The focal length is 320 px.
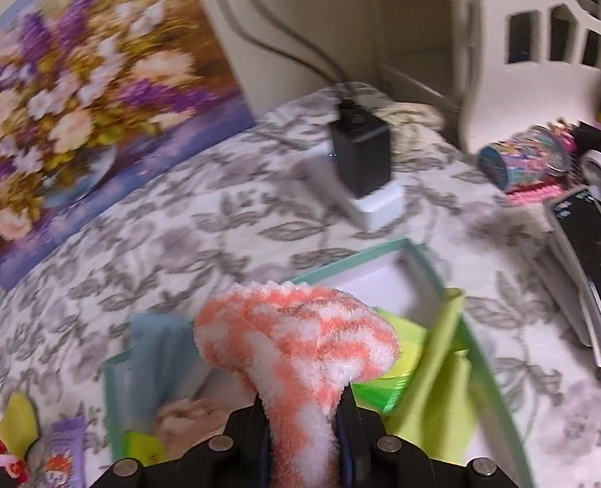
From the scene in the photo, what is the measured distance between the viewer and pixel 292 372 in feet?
0.305

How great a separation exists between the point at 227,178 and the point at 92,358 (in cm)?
26.6

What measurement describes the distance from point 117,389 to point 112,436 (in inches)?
1.88

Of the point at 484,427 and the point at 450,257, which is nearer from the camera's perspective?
the point at 484,427

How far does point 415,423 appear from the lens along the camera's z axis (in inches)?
6.15

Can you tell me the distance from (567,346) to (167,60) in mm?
530

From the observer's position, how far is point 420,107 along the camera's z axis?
0.319 metres

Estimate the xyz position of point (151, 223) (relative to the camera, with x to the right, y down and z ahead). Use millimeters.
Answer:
(-189, -32, 372)

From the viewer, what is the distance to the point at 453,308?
0.597ft

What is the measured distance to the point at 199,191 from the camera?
38.2 cm

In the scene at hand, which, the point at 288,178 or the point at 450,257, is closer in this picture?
the point at 450,257

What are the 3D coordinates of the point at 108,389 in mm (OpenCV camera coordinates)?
(-172, 121, 220)

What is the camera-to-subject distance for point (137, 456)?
174 millimetres

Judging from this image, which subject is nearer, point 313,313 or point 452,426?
point 313,313

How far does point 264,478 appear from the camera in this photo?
6.5cm

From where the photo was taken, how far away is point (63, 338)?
0.305 metres

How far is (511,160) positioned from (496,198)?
0.043 meters

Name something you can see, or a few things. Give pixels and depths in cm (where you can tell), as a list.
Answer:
- black charger (359, 155): 23.0 cm
- white lattice-backed chair (546, 37)
- grey cable (262, 44)
- cream wall (285, 1)
